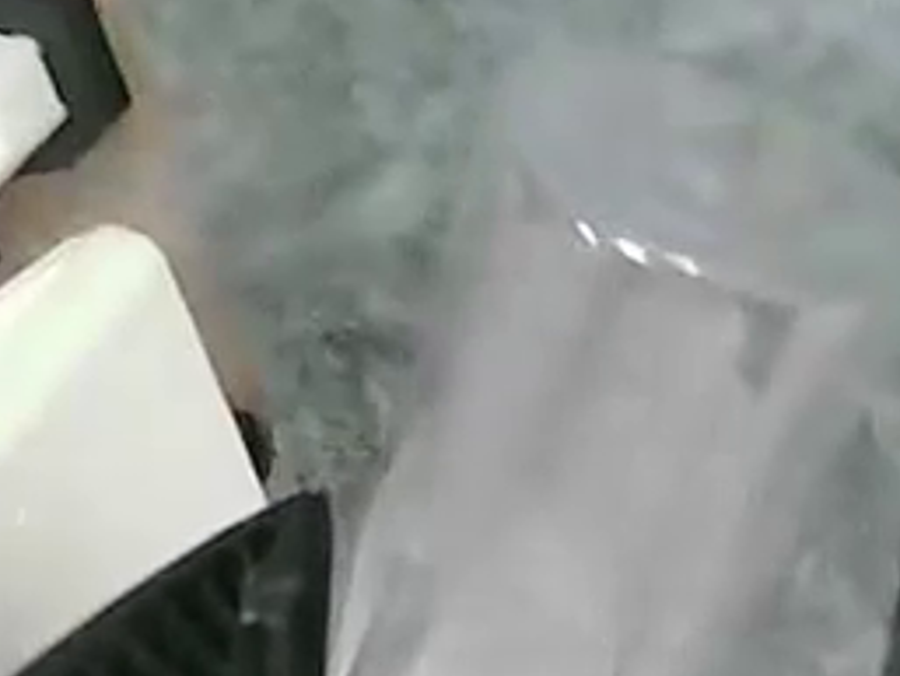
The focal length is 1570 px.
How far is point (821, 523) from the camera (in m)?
0.185
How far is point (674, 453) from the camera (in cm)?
17.8
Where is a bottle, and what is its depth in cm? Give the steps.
Location: (646, 334)
Endpoints: (387, 466), (771, 588)
Size in pixels = sqrt((771 - 387)^2 + (588 - 466)^2) = 403 px
Real size: about 4.8 cm
Distance from the camera = focal length * real size / size in pixels = 1570 * 4.8 / 403 = 18.7 cm
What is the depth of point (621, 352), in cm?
17.4
